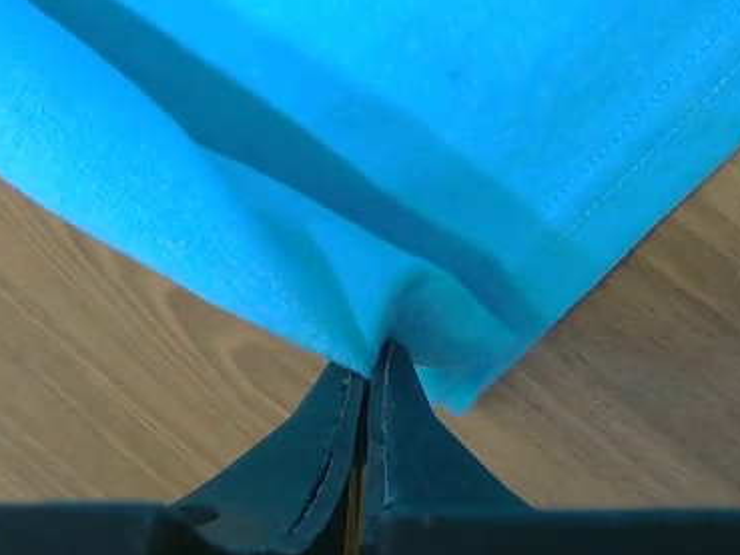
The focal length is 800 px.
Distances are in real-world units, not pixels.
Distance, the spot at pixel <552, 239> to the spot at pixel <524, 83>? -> About 3.1cm
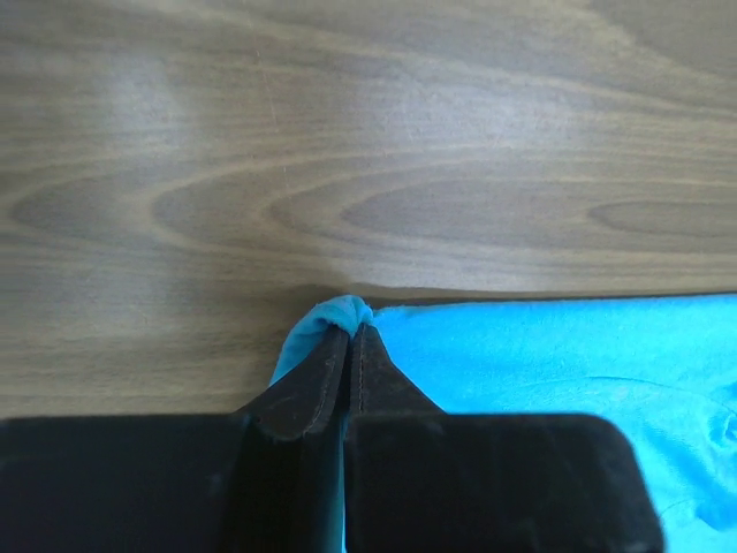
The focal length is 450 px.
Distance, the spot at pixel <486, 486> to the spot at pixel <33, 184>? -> About 14.0cm
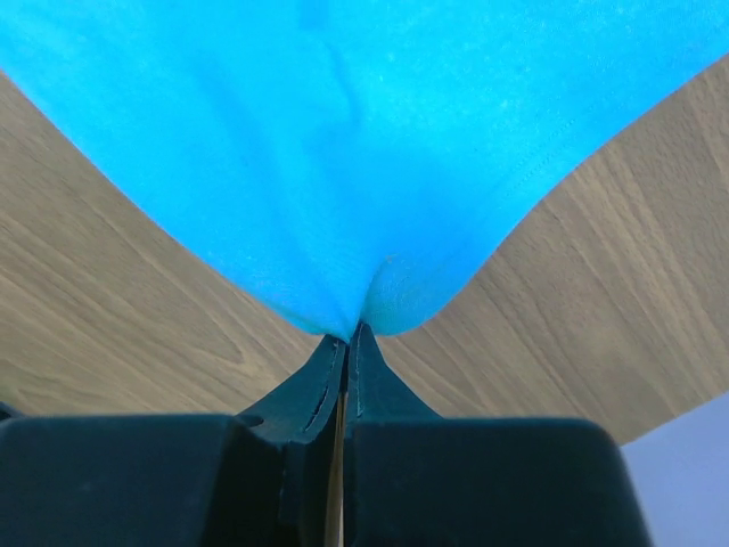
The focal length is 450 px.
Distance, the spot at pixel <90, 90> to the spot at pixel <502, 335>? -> About 21.3cm
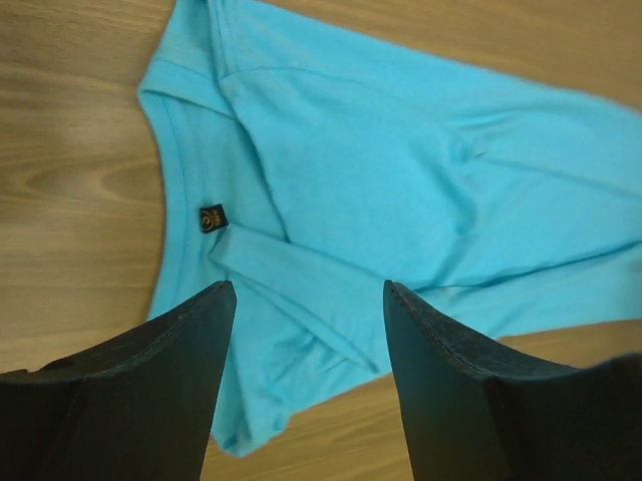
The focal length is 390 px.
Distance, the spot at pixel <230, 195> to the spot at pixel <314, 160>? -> About 6.3cm
